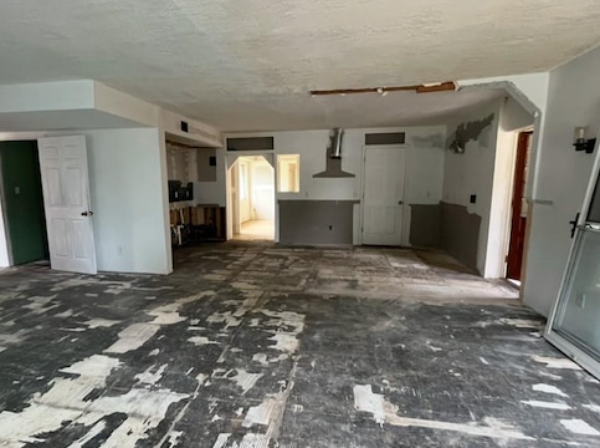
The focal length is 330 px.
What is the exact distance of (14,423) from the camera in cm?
177

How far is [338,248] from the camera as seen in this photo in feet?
23.2

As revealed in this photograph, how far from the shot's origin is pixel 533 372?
2.49 m

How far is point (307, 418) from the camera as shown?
1912mm

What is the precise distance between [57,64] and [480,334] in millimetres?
4495

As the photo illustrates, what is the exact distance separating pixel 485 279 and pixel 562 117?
2.28 meters

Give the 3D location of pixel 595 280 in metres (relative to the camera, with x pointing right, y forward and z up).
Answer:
(2.26, 2.72, -0.44)

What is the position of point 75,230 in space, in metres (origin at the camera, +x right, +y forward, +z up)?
(-3.41, 4.81, -0.11)

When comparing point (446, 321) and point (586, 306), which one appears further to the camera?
point (446, 321)

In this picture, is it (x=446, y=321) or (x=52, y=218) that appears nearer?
(x=446, y=321)

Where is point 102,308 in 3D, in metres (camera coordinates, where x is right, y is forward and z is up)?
(-2.19, 3.50, -0.93)

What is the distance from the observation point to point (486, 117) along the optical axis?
5068 mm

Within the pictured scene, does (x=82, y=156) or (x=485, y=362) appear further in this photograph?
(x=82, y=156)

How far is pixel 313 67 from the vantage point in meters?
3.21

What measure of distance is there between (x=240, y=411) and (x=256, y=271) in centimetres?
316

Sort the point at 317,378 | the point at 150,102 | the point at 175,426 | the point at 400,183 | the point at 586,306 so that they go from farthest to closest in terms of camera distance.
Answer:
the point at 400,183
the point at 150,102
the point at 586,306
the point at 317,378
the point at 175,426

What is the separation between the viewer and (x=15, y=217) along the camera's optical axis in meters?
5.29

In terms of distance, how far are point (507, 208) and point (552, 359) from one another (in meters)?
2.57

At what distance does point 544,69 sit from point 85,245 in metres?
6.10

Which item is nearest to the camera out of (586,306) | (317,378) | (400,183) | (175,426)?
(175,426)

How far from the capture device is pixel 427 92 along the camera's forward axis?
4131 millimetres

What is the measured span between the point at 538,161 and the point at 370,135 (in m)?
3.75

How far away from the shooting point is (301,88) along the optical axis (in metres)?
3.94
